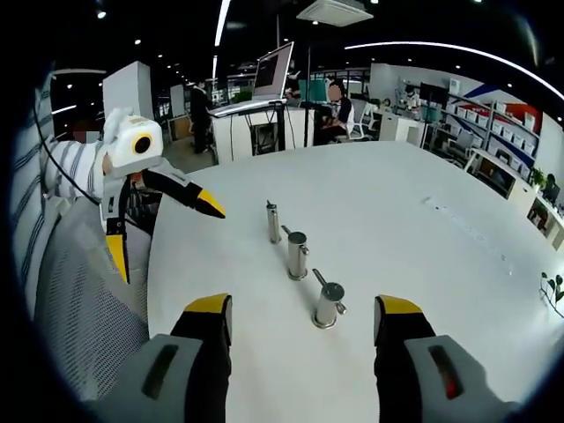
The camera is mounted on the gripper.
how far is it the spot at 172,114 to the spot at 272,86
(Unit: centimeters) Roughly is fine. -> 485
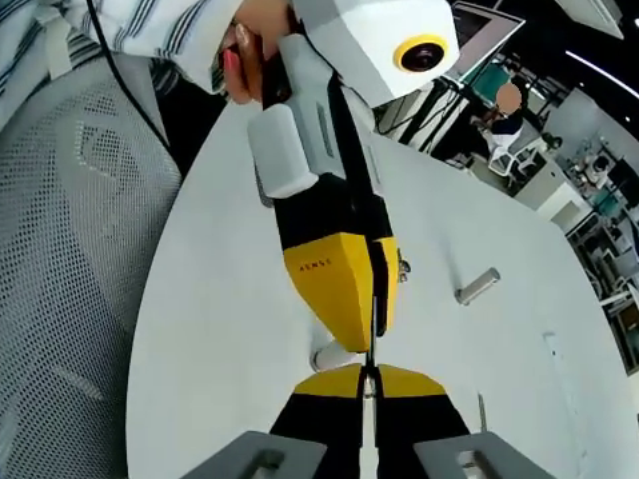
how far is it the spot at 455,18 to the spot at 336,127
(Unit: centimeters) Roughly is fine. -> 82
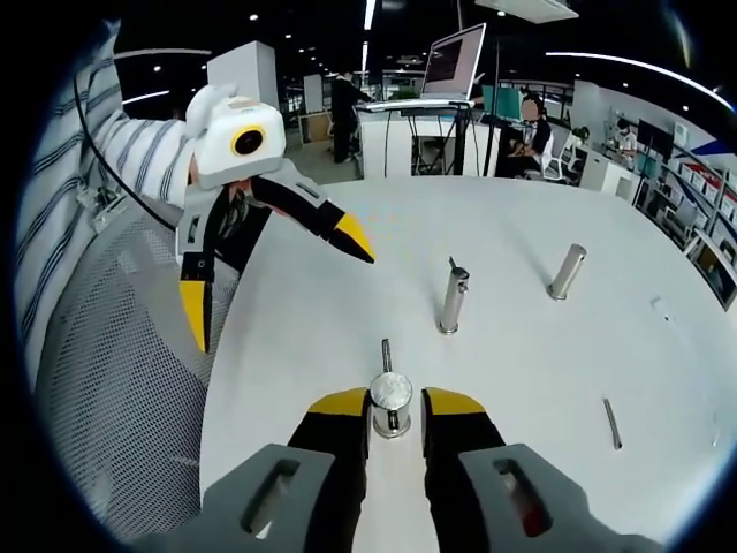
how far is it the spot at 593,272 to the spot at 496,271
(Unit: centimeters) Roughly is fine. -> 17
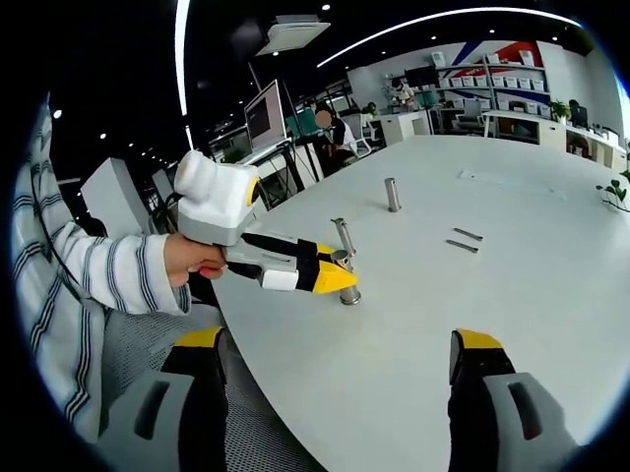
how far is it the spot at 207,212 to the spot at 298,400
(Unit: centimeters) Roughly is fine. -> 19
